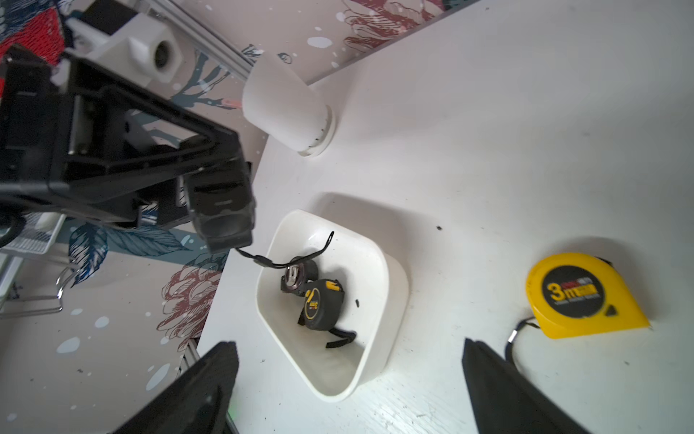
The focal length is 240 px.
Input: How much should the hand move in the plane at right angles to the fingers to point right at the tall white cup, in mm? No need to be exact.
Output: 109 mm left, 53 mm up
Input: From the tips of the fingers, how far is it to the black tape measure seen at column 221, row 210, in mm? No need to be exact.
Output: About 100 mm
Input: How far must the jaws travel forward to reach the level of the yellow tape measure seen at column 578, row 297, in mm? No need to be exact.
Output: About 71 mm
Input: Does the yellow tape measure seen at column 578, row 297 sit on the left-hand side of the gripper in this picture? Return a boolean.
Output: False
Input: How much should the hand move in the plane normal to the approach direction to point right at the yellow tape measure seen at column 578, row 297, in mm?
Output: 166 mm right, 41 mm down
